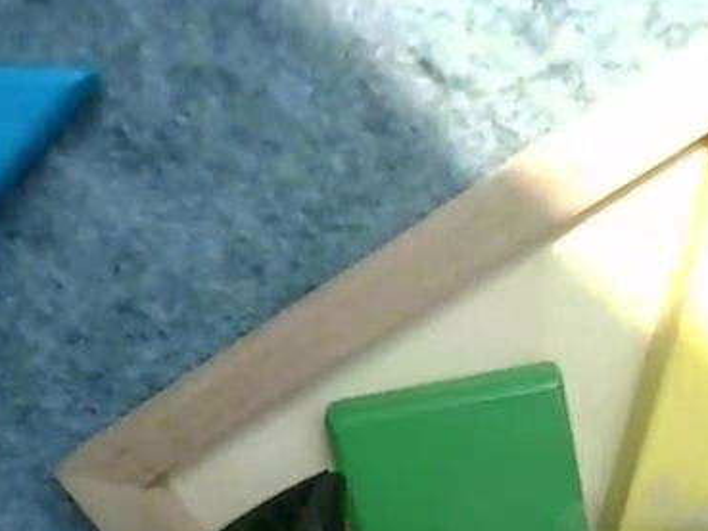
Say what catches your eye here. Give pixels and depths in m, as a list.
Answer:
- green square (469, 487): 0.127 m
- square wooden tray (401, 288): 0.125 m

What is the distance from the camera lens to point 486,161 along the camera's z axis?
12.7cm

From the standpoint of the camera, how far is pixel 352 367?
0.426 ft

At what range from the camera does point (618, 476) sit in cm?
13.0

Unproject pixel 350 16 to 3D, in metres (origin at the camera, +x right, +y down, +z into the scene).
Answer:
(0.000, -0.034, 0.124)

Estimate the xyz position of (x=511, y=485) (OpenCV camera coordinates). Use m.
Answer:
(0.023, 0.033, 0.126)

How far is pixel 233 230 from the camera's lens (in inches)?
5.13

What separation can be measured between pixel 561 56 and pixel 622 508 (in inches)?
2.64

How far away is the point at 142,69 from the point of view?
12.7 centimetres

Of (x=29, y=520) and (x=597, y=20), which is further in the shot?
(x=29, y=520)

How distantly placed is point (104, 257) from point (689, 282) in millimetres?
86

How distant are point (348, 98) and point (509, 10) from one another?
25 mm

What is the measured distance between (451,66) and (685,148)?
0.035 meters

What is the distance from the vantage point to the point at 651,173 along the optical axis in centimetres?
12.3

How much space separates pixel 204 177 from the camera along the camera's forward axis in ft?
0.425

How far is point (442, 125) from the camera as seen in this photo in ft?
0.413
